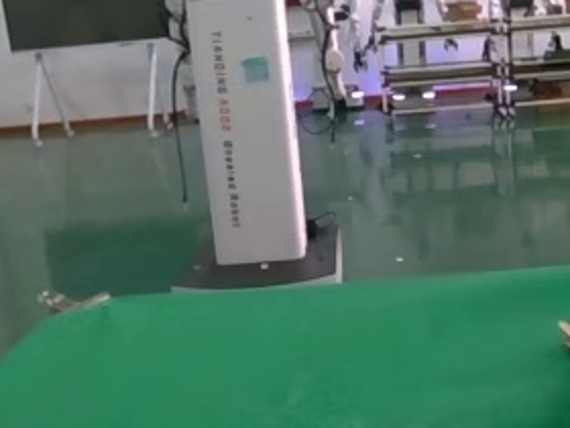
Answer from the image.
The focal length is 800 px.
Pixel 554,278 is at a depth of 2.7 ft.
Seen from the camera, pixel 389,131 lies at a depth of 18.3 ft.
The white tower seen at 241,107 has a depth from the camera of 9.1 ft.
